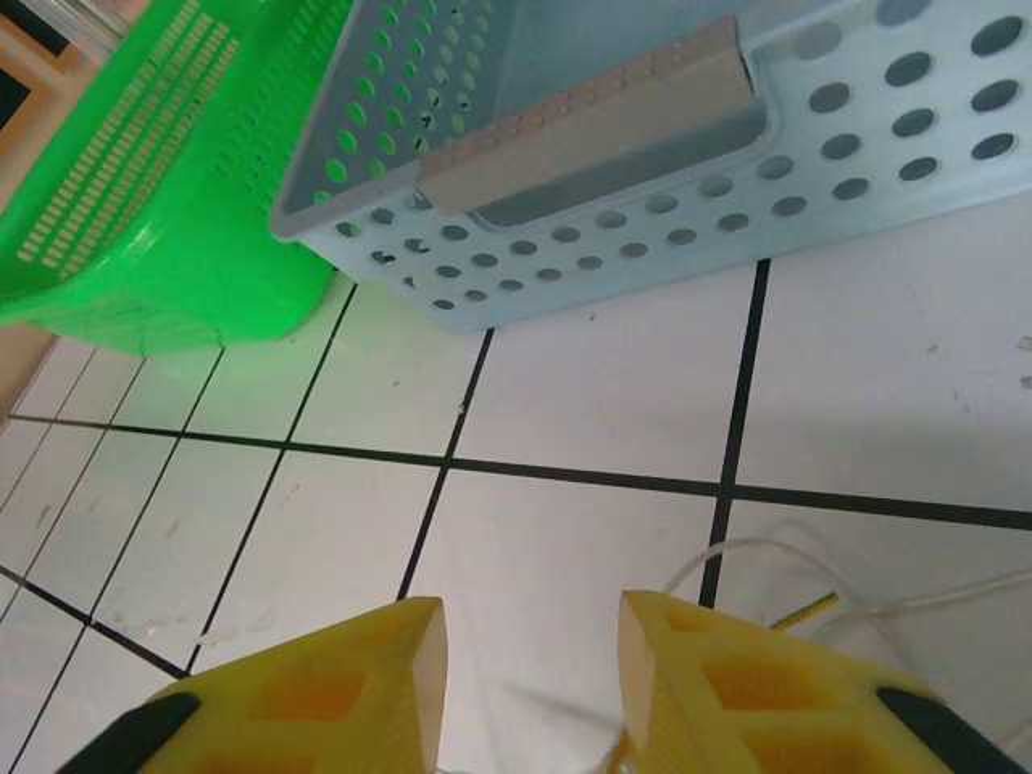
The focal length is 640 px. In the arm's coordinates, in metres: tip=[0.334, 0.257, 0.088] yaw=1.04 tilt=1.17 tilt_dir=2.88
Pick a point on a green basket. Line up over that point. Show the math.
Green basket: at (137, 249)
Where the gripper would land: (707, 707)
Offset right in the picture ≈ -0.151 m
Offset up in the picture ≈ 0.155 m
Picture right, in the arm's axes = (cos(yaw), sin(yaw)) = (cos(1.04), sin(1.04)) = (0.506, 0.862)
Picture up, in the arm's axes = (-sin(yaw), cos(yaw)) = (-0.862, 0.506)
Move = offset right × picture right + offset up × picture up = -0.151 × (0.506, 0.862) + 0.155 × (-0.862, 0.506) = (-0.210, -0.052) m
Target = tip + move = (0.334, 0.257) + (-0.210, -0.052) = (0.124, 0.205) m
Length of the move = √((-0.210)² + (-0.052)²) = 0.216 m
Lined up already (within 0.02 m)? 0.216 ≥ 0.02, so no
